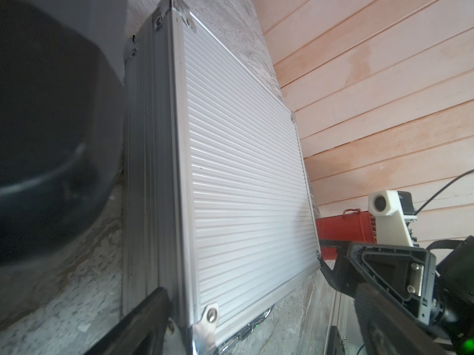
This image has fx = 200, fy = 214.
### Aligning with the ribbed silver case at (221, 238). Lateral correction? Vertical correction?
Left: 25 mm, up: 7 mm

